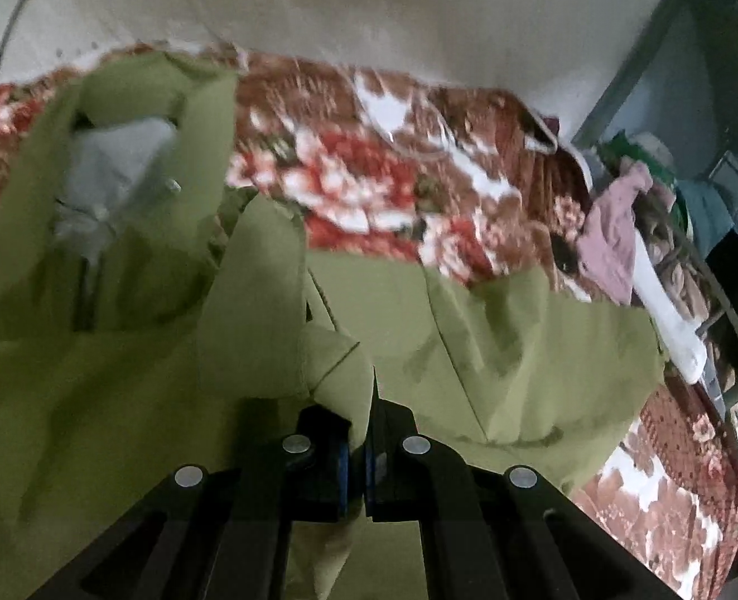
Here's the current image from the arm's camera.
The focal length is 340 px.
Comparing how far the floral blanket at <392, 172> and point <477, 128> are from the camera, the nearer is the floral blanket at <392, 172>.
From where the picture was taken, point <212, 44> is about 364 millimetres away.
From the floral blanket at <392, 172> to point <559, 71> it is 602 millimetres.
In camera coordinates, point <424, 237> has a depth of 407 millimetres.
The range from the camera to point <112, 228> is 218 millimetres.
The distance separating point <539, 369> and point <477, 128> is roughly 484 millimetres.
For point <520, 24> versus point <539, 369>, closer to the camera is point <539, 369>.
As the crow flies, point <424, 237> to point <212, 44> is 425 millimetres.
